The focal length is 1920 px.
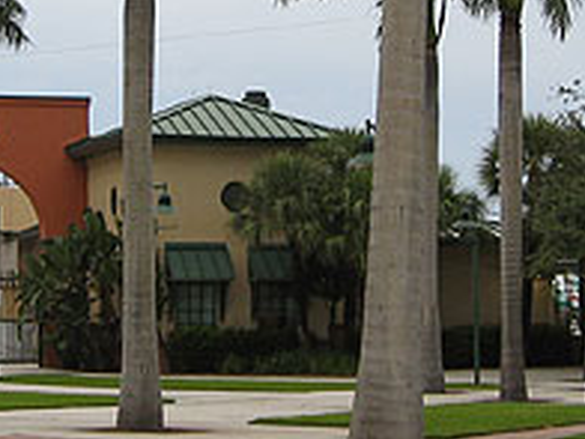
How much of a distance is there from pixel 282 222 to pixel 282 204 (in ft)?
1.61

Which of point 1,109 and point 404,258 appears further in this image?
point 1,109

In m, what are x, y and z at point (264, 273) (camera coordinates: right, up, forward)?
(-0.76, -1.44, 51.38)

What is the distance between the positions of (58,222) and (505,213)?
22889mm

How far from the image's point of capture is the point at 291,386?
42001 millimetres

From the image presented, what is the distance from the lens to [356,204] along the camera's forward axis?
4958 cm

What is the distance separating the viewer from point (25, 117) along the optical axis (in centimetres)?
5452

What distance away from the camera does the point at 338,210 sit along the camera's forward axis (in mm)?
49732

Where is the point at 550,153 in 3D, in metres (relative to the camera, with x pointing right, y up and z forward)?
(6.98, 1.78, 52.05)

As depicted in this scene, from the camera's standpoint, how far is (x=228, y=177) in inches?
2083

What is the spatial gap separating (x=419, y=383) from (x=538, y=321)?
48144 millimetres

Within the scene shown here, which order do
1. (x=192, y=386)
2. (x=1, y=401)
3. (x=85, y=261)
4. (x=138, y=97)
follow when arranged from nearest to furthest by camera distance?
(x=138, y=97)
(x=1, y=401)
(x=192, y=386)
(x=85, y=261)

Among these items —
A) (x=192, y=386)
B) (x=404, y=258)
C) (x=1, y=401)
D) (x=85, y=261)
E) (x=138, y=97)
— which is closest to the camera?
(x=404, y=258)

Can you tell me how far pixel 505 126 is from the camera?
3410 cm

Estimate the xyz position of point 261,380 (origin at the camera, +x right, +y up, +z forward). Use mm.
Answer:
(-740, -3779, 45084)

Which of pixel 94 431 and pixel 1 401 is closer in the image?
pixel 94 431

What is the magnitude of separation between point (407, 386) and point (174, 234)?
129ft

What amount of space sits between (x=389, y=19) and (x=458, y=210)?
3826cm

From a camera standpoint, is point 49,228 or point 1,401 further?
point 49,228

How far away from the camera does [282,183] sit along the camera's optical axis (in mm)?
51122

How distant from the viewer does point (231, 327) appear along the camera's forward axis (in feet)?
169

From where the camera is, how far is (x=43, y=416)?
3042 centimetres

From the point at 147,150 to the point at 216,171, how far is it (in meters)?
27.5
